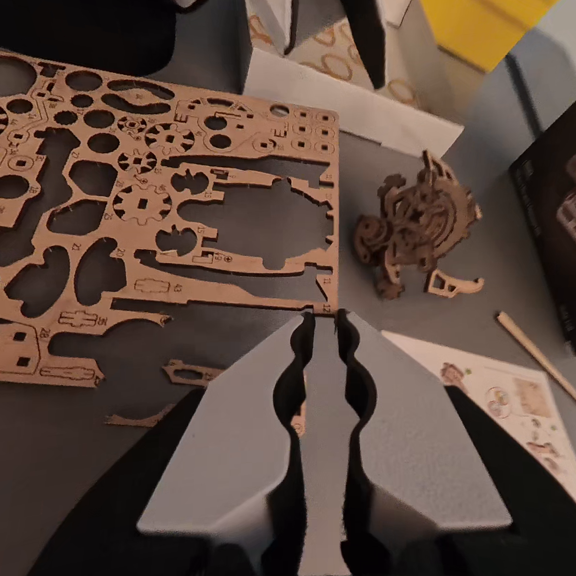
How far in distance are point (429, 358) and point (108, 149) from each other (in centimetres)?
20.4

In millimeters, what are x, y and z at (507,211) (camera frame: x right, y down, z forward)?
(202, -68, 336)

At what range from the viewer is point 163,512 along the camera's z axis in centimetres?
6.4

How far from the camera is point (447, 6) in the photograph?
15.89 inches

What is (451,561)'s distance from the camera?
0.052 m

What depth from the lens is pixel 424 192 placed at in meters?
0.204

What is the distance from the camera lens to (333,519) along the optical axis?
0.155 m

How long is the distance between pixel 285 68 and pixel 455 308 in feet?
0.619

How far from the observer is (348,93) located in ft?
0.908

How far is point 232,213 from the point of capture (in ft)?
0.742

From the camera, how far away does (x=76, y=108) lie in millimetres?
212

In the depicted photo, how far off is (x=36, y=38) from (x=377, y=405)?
0.257 meters

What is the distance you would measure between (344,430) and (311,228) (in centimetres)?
12.5

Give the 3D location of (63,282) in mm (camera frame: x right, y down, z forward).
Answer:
(-94, 0, 175)

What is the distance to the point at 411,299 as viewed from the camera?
0.789ft

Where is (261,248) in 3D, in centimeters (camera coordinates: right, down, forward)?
(-1.3, -2.0, 22.0)
